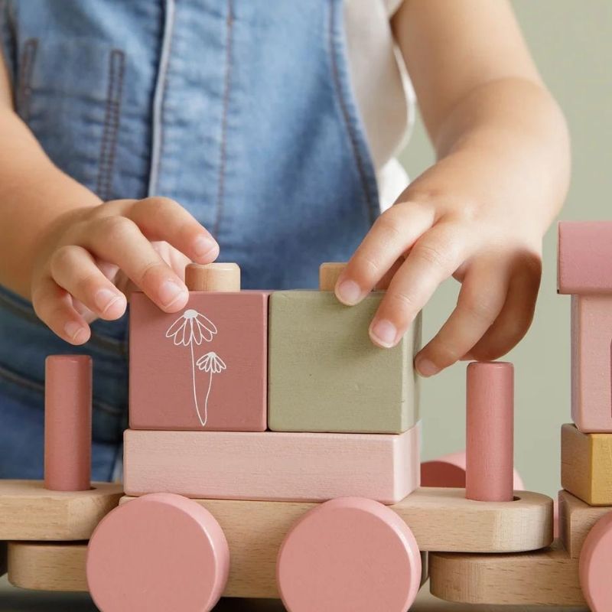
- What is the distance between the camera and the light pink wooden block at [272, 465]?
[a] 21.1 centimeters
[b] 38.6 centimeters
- [b]
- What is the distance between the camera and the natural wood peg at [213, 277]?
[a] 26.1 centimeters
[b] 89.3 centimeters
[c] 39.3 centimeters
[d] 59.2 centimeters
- [c]
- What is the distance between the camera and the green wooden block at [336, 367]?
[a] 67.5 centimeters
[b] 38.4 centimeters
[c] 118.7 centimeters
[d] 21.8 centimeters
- [b]
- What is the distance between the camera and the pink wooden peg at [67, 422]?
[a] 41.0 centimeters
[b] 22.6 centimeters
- [a]
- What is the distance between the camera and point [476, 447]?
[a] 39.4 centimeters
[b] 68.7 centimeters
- [a]
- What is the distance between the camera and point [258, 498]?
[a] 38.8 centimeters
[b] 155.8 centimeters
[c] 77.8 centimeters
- [a]
